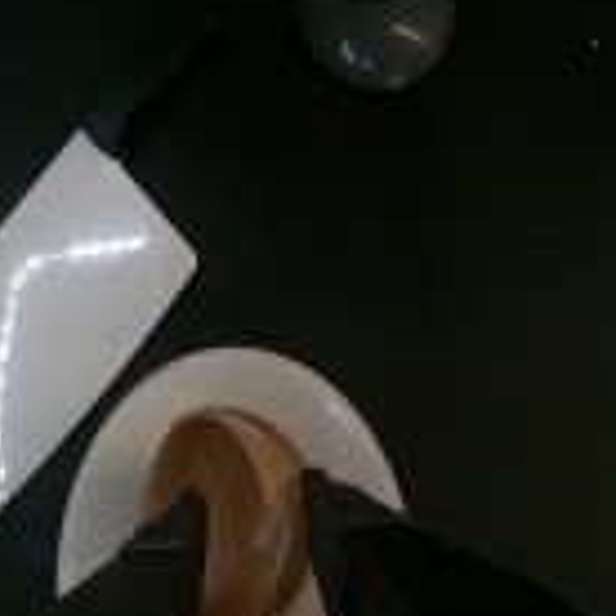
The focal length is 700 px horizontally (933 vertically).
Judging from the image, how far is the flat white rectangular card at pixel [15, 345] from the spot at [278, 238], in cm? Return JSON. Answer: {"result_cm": 10}
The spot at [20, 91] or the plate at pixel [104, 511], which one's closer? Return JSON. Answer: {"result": "plate at pixel [104, 511]"}
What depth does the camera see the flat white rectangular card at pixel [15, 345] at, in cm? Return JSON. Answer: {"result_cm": 23}
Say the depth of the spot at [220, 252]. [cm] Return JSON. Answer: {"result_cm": 25}
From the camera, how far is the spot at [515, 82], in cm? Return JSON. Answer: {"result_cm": 29}
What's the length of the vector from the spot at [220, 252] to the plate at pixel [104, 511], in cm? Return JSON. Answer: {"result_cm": 8}
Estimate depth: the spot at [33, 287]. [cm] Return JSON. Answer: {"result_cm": 24}
